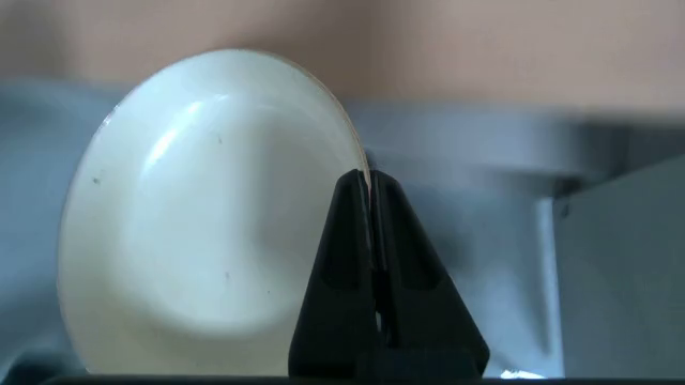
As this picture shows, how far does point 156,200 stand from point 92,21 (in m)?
0.221

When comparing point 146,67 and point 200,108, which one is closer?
point 200,108

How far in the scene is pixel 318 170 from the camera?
0.527ft

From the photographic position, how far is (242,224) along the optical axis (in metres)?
0.171

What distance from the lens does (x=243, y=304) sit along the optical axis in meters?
0.168

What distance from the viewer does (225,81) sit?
0.546 feet

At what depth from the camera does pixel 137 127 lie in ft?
0.566

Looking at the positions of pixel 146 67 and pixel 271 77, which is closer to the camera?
pixel 271 77

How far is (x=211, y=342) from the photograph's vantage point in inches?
6.54

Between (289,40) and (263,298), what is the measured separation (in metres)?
0.160

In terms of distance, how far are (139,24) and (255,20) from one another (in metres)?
0.108

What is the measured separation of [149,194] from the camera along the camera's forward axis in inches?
7.00

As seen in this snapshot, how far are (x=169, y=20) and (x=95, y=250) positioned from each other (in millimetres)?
184

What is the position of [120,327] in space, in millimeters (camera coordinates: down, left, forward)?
(62, 102, 161)

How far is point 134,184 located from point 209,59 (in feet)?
0.243

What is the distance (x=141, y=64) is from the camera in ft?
0.867

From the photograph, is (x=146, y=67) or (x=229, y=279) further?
(x=146, y=67)

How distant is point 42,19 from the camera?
31.8 cm

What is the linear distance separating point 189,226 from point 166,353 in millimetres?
59

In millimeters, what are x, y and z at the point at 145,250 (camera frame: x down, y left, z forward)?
(29, 98, 174)

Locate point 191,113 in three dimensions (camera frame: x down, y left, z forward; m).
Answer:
(-0.039, 0.076, 0.176)
